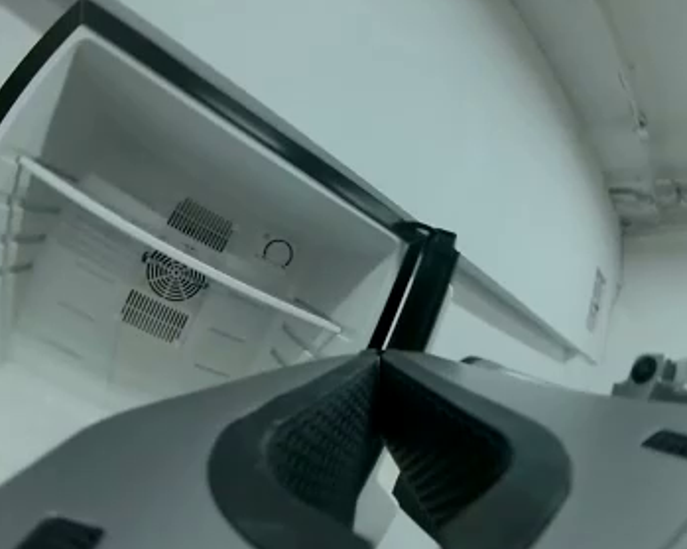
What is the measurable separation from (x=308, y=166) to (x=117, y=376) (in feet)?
1.38

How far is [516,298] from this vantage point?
1.45 metres

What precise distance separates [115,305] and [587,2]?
7.850 feet

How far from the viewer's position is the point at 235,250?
1.460 ft

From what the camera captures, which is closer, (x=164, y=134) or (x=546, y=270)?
(x=164, y=134)

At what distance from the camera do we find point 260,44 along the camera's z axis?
0.67 m

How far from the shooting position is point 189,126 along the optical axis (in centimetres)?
24.0

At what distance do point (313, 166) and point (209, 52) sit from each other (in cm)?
68.3

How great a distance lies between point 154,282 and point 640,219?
13.163 ft

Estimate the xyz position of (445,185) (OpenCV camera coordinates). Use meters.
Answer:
(0.401, -0.338, 1.079)

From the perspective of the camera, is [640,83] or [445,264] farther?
[640,83]

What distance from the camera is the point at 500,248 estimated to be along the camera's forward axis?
1316 mm

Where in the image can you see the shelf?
(168,243)

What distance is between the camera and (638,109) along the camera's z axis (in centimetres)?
132.0

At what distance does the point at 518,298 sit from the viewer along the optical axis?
1.46 metres

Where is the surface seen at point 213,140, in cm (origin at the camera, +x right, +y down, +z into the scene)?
(-12.5, -12.0, 24.9)

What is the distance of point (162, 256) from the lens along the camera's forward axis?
1.266 ft

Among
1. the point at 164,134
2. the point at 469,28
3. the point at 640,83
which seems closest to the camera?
the point at 164,134
